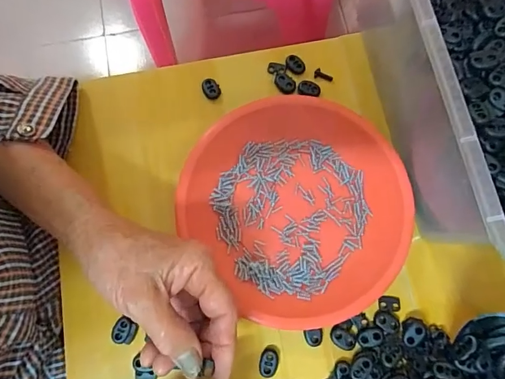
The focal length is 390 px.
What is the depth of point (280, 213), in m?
0.32
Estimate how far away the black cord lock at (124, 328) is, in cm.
32.1
